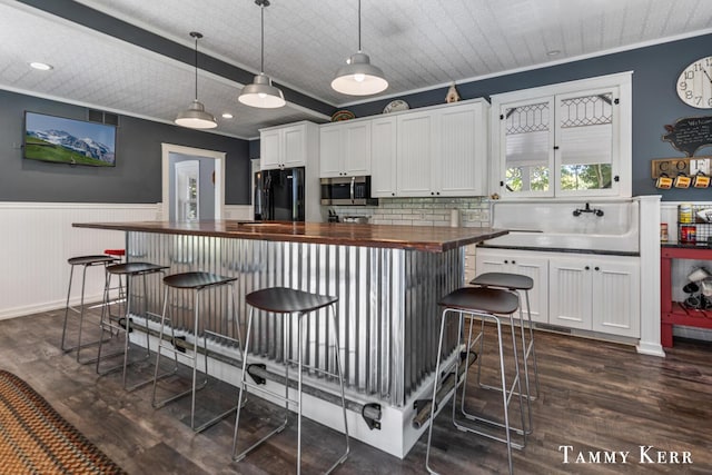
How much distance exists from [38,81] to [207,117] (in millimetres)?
2054

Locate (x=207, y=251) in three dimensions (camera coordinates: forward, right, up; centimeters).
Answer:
(263, -108, -11)

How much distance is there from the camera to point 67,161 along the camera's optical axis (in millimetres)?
4383

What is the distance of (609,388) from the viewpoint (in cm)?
235

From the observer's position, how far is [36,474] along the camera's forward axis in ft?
3.19

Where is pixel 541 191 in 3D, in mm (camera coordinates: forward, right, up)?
(3828, 1963, 483)

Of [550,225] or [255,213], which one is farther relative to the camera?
[255,213]

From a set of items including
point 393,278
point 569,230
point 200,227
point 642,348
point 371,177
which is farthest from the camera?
point 371,177

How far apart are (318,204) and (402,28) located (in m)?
2.59

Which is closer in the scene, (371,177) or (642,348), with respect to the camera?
(642,348)

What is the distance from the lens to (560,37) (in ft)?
10.7

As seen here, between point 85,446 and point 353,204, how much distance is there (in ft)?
12.8

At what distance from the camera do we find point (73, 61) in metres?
3.21

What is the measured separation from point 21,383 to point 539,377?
2.90 m

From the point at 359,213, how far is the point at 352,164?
723 millimetres

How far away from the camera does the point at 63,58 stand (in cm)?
313

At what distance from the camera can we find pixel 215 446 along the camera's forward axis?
1.78 meters

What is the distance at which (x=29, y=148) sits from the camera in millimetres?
4066

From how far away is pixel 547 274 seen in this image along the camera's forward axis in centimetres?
347

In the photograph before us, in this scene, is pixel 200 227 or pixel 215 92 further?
pixel 215 92

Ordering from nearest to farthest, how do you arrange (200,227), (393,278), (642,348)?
(393,278) → (200,227) → (642,348)

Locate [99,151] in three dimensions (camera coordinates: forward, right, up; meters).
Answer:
(4.64, -3.29, 1.10)

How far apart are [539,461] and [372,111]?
438 centimetres
